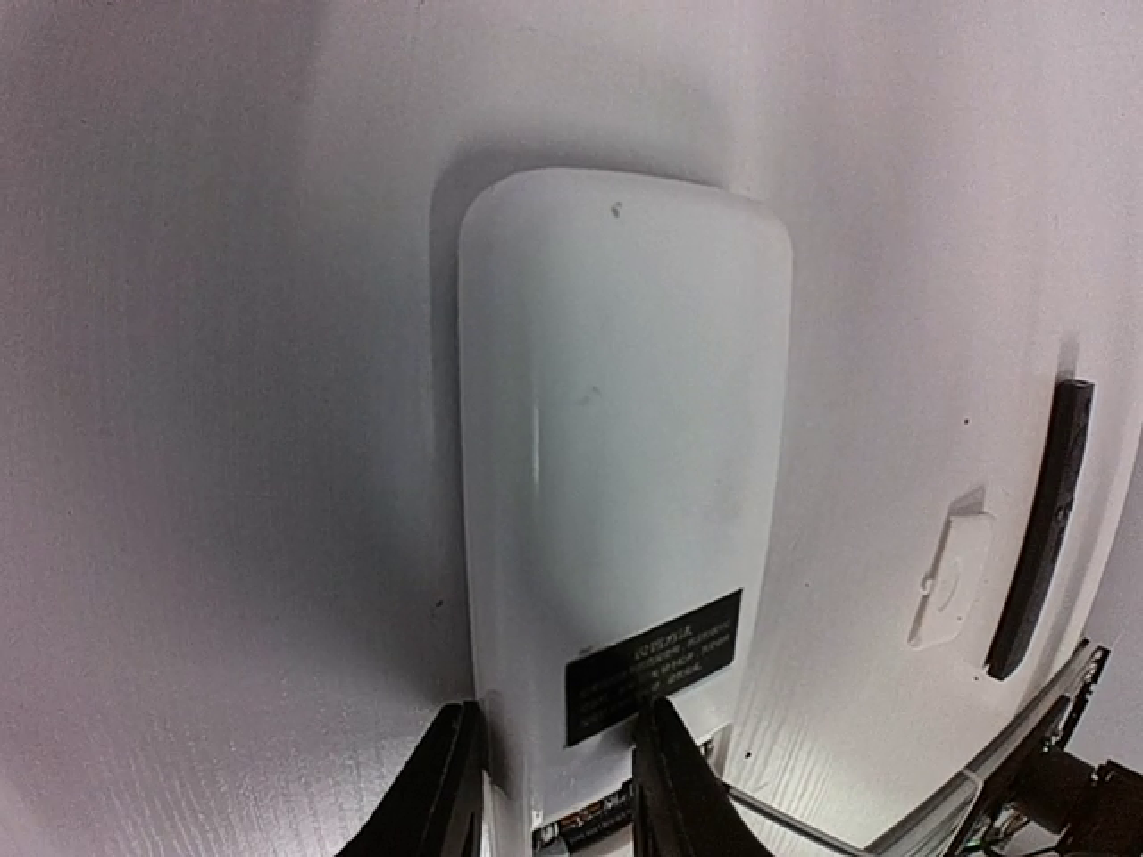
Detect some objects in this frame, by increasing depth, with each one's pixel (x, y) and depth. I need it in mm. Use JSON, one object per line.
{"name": "small white plastic piece", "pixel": [624, 336], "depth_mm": 74}
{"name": "small white plastic piece", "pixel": [949, 593], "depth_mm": 175}
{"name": "black bar", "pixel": [1065, 447], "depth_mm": 204}

